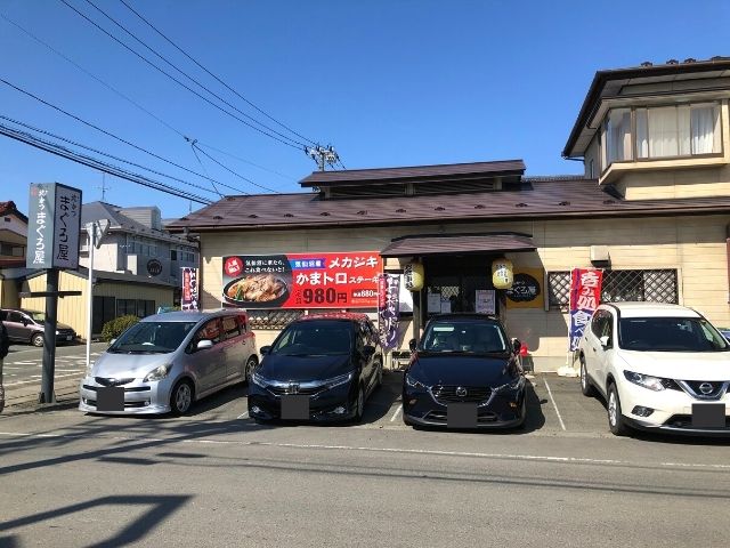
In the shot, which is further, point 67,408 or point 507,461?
point 67,408

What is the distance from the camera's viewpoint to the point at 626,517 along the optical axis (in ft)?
15.1

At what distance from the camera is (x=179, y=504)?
492 centimetres

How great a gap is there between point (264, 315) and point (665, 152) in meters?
10.5

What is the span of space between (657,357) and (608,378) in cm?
84

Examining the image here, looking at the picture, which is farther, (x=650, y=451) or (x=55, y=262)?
(x=55, y=262)

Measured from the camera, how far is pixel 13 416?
9.73m

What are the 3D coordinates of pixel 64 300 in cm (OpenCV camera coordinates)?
(-1583, 141, 2989)

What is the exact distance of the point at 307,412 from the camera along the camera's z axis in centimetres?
829

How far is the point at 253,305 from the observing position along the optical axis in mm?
14766

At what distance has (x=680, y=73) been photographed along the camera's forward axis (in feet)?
42.5

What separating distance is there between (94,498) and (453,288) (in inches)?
400

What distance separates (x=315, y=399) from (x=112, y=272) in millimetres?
32722

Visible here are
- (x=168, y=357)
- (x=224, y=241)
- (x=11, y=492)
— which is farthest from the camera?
(x=224, y=241)

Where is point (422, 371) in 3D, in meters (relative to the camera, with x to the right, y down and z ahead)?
(0.84, 1.42, 8.23)

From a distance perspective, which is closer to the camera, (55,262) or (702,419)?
(702,419)

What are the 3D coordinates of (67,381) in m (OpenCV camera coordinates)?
(-7.08, 2.57, 13.52)

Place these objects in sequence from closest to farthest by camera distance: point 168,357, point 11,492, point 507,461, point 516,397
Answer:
point 11,492 → point 507,461 → point 516,397 → point 168,357

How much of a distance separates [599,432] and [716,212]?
703cm

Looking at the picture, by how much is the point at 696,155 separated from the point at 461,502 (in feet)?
37.5

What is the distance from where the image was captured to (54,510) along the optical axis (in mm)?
4758

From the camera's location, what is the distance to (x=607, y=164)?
14.2m

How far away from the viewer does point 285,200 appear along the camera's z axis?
17031 millimetres
